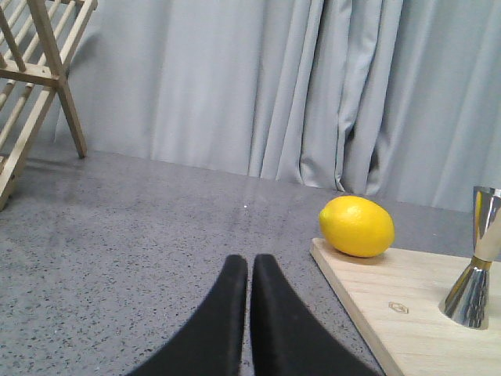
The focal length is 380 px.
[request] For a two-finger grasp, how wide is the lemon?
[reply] about 3.4 inches
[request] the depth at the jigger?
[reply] about 13.2 inches
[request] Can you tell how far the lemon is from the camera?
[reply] about 15.6 inches
